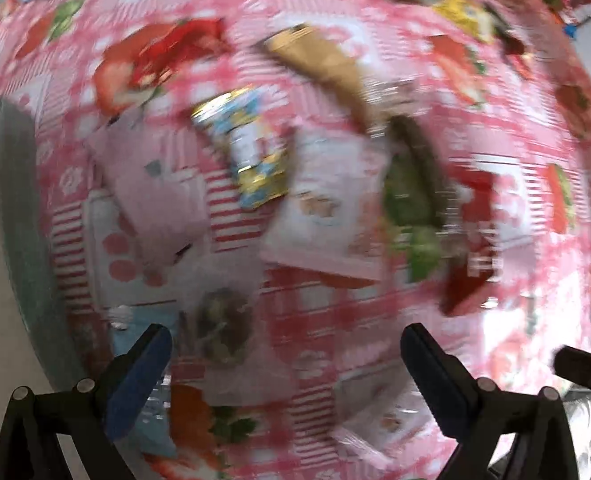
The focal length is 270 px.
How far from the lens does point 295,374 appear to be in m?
0.124

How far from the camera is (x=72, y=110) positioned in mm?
109

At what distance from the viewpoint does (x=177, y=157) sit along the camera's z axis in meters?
0.121

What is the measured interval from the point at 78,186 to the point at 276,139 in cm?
10.8

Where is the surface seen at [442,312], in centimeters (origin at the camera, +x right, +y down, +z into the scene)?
(8.8, 4.3, 14.2)

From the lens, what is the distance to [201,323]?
0.385 ft

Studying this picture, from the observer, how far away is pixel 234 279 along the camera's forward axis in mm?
122

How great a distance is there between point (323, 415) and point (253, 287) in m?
0.080

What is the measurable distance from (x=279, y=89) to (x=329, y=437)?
0.644 ft

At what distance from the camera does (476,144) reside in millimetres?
158

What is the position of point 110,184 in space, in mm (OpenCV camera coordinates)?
(-91, -29, 112)

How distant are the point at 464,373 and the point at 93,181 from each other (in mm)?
177

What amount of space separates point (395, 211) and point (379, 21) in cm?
15.4

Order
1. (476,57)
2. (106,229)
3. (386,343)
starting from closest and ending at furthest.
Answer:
(106,229) < (386,343) < (476,57)

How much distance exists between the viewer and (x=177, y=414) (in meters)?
0.109

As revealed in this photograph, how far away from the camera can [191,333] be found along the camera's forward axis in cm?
11.6

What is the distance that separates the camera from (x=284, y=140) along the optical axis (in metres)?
0.132

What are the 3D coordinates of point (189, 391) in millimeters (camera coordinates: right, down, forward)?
(-52, 74, 112)

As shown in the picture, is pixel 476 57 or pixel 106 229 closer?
pixel 106 229

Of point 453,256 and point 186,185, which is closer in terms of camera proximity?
point 186,185

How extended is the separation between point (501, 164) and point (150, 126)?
0.785ft

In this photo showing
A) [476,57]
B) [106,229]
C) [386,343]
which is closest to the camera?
[106,229]

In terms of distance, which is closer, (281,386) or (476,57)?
(281,386)
